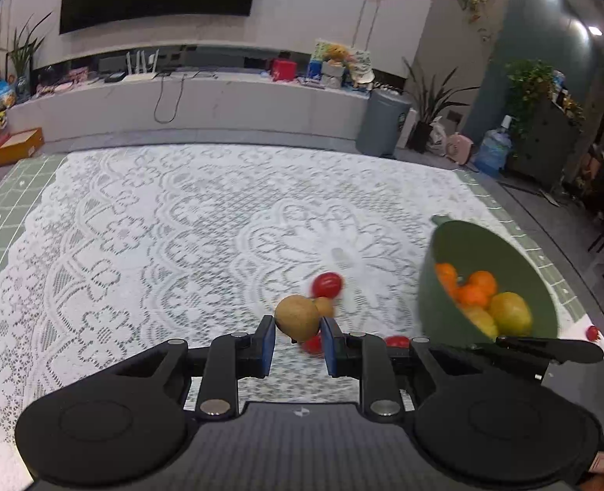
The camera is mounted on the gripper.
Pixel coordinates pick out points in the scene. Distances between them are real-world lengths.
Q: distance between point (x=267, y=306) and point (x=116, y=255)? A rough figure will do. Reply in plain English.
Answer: Looks like 18 centimetres.
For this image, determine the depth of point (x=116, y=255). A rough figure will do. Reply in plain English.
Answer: Its depth is about 28 centimetres.
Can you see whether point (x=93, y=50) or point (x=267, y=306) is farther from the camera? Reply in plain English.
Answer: That would be point (x=93, y=50).
